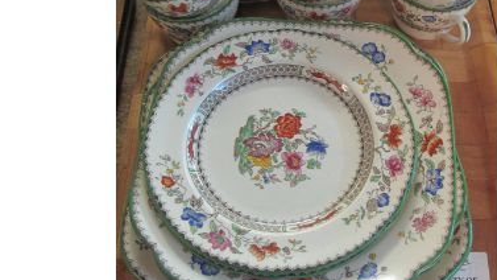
The distance between the camera and point (384, 159) comes out to 52.6 centimetres.
The stack of plate at (297, 177) sits 53.8 centimetres from the camera.
Seen from the camera, point (475, 264) lies at a depth of 53.4 centimetres.
Looking through the camera, point (285, 130) is about 55.9 centimetres away.
The range from the camera to point (408, 201) is 51.5 centimetres.
